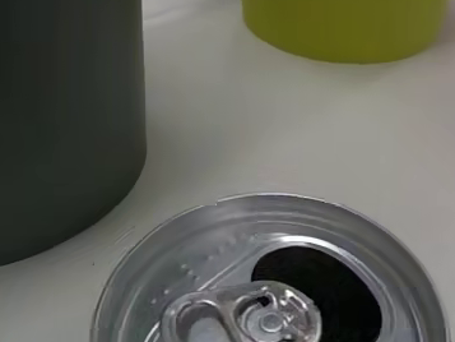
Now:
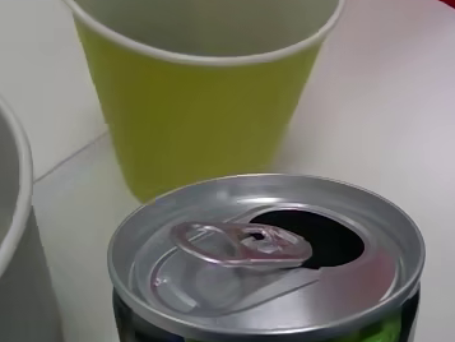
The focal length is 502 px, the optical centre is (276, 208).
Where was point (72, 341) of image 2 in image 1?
[158, 157]
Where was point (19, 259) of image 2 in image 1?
out of view
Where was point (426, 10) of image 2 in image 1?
out of view
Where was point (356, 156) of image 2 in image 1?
out of view
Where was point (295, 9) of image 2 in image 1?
out of view
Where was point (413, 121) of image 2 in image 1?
out of view
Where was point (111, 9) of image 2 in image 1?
out of view
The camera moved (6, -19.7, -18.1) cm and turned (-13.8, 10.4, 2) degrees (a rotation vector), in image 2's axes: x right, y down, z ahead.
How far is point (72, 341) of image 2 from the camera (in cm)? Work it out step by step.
In image 1: (158, 157)
Lens distortion: small
With the camera's turn undone = (158, 157) rotated by (13.8, -10.4, -2) degrees = (42, 28)
Shift in y = 28 - 341 = -313 px
Pixels from centre = 28 - 208 = -180 px
Depth = (focal length * move down - pixels from centre * move ahead) / shift = (502 * (-19.7) - (-180) * (-18.1)) / (-313) = (-9889.4 - 3258) / (-313) = -13147.4 / (-313) = 42.0 cm
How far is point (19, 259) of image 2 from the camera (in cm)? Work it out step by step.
In image 1: out of view, so can't triangulate
Estimated depth ≈ 24.4 cm
